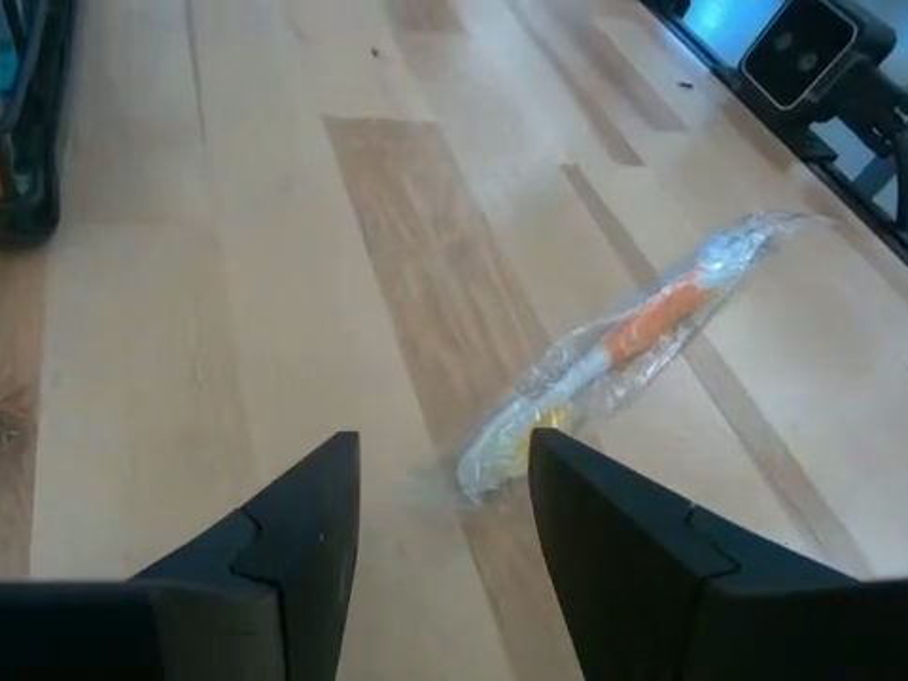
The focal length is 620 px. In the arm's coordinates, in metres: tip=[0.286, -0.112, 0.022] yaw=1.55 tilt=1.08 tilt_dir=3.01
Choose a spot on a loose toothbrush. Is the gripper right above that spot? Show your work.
Loose toothbrush: at (617, 369)
Going straight down, the gripper lands at: (409, 533)
Gap right in the picture ≈ 0.063 m
Gap up in the picture ≈ 0.055 m
Picture right, in the arm's axes = (cos(yaw), sin(yaw)) = (cos(1.55), sin(1.55)) = (0.021, 1.000)
Picture up, in the arm's axes = (-sin(yaw), cos(yaw)) = (-1.000, 0.021)
Move = gap right * picture right + gap up * picture up = 0.063 * (0.021, 1.000) + 0.055 * (-1.000, 0.021) = (-0.054, 0.064) m
Target = tip + move = (0.286, -0.112) + (-0.054, 0.064) = (0.232, -0.048) m
Distance to move = sqrt((-0.054)^2 + 0.064^2) = 0.084 m
Lined up (within 0.02 m)? 0.084 >= 0.02, so no
